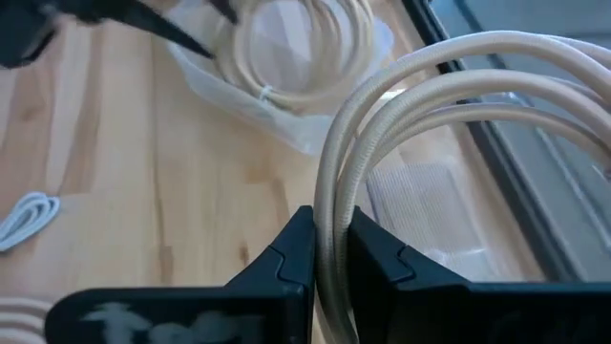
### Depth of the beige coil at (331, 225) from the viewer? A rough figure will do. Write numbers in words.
nine centimetres

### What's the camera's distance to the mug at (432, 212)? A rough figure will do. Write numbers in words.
not in this picture

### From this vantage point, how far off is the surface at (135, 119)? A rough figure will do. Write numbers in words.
thirty-three centimetres

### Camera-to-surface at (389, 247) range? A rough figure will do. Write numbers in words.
eight centimetres

